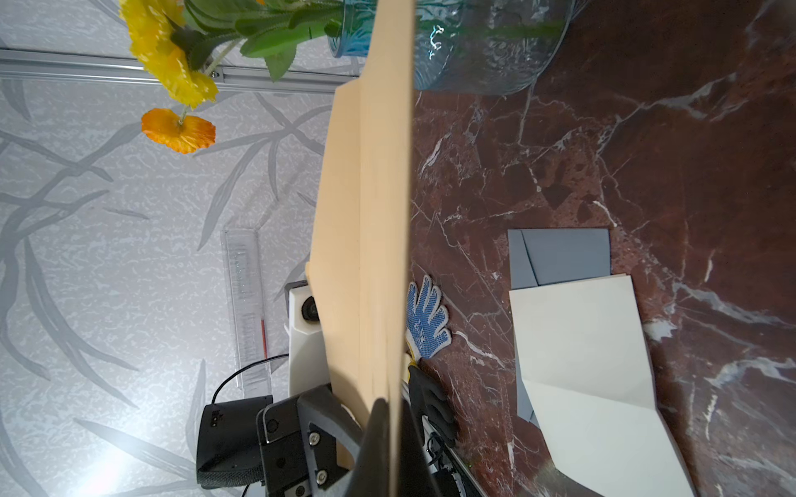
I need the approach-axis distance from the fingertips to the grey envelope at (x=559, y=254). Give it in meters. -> approx. 0.188m
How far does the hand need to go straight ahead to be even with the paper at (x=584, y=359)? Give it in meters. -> approx. 0.131m
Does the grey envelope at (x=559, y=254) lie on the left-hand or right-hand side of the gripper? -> right
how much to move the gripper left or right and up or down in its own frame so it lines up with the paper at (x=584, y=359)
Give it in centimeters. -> 18.2cm right, then 11.5cm down
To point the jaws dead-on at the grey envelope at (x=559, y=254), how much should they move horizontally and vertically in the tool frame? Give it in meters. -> 0.169m right, then 0.041m down
